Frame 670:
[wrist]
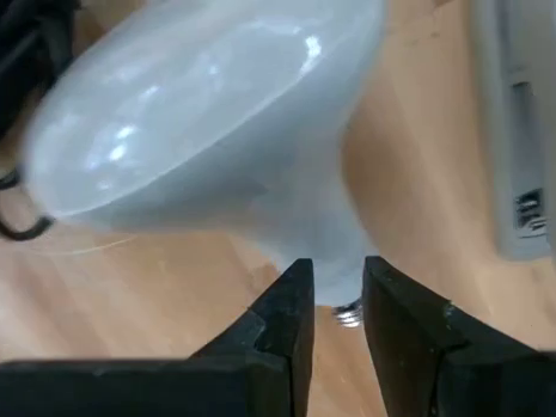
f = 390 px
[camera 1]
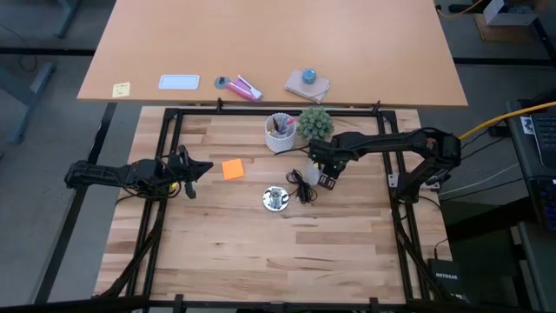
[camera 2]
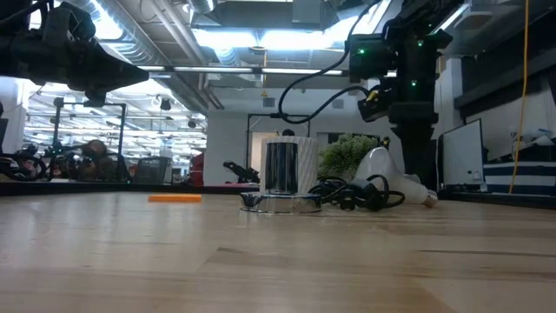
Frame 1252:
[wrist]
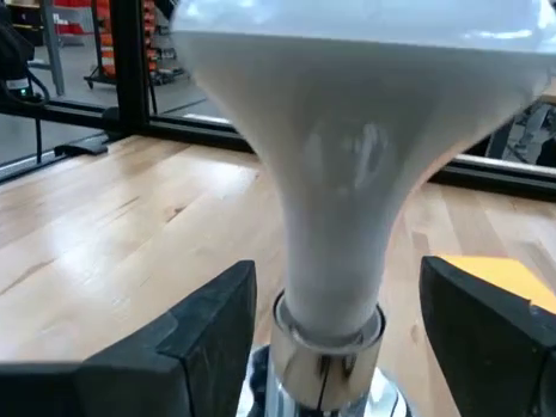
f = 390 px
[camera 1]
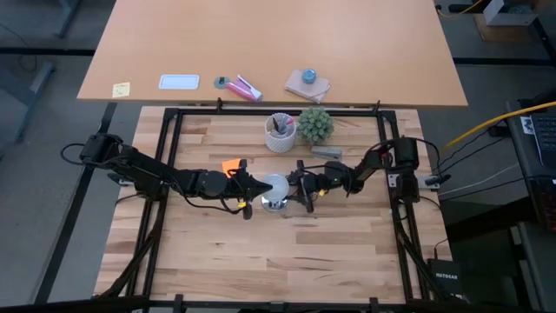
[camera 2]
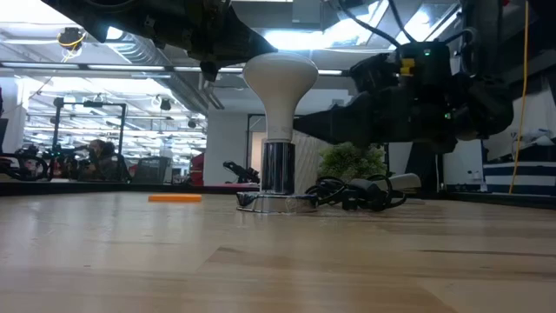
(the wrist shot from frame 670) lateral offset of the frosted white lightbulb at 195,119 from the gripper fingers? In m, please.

0.036 m to the left, roughly.

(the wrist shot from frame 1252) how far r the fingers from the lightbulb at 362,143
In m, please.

approx 0.049 m

